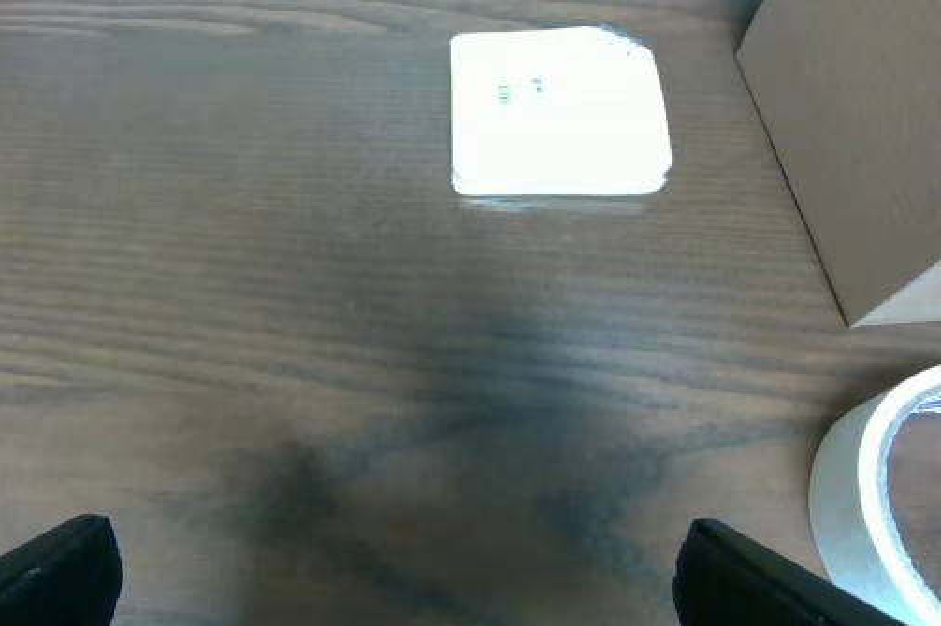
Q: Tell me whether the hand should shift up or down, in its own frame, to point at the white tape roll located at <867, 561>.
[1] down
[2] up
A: 1
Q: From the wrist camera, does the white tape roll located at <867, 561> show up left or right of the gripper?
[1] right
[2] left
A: 1
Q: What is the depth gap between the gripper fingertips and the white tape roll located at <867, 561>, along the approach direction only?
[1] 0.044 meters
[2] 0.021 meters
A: 1
